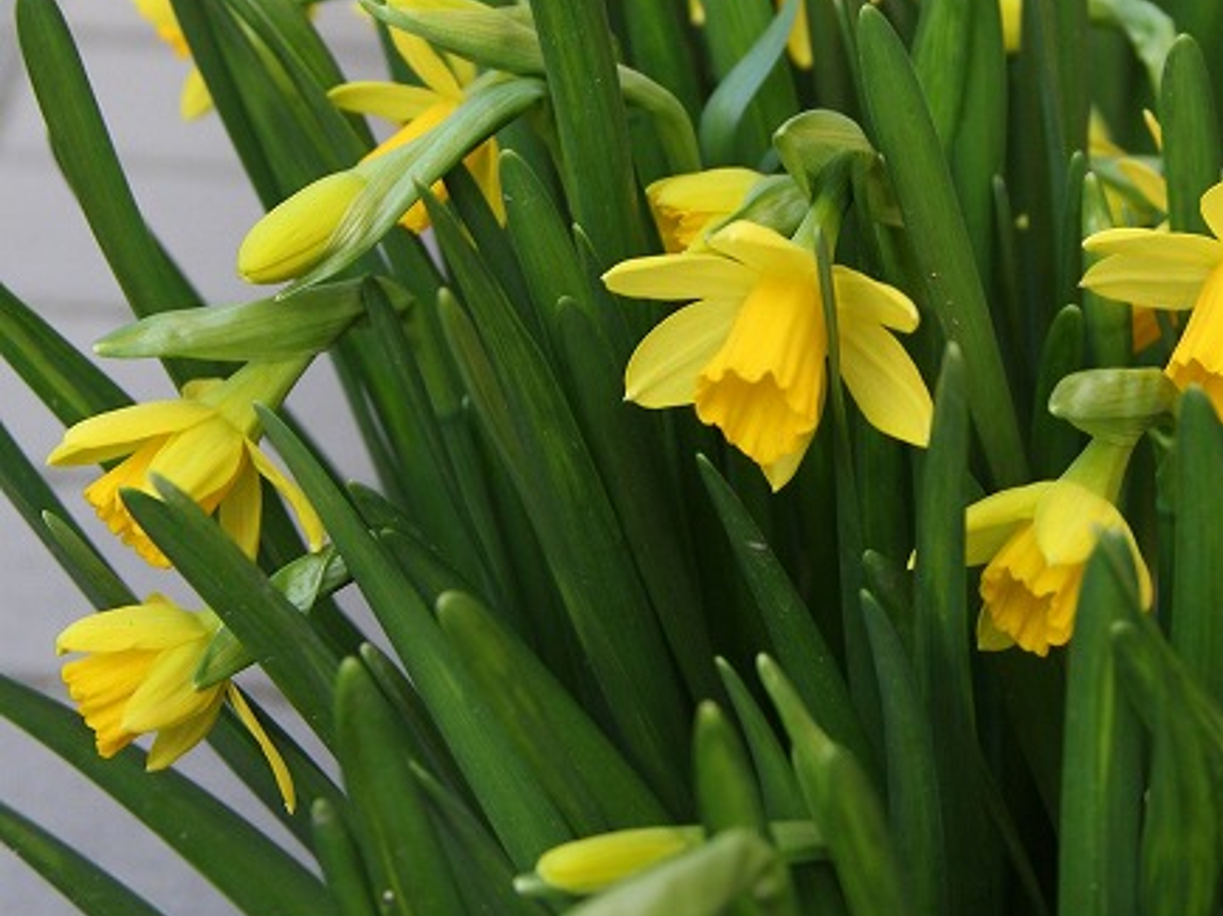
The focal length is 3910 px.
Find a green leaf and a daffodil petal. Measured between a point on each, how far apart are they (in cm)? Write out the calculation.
Green leaf: at (565, 9), depth: about 68.4 cm
Daffodil petal: at (125, 429), depth: about 68.0 cm
Offset across the image: about 10.6 cm
Depth offset = 68.4 - 68.0 = 0.4 cm
Straight-line distance = sqrt(offset across the image^2 + depth offset^2) = sqrt(10.6^2 + 0.4^2) = 10.6 cm
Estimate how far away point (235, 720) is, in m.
0.699
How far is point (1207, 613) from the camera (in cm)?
64.1
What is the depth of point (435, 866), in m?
0.629
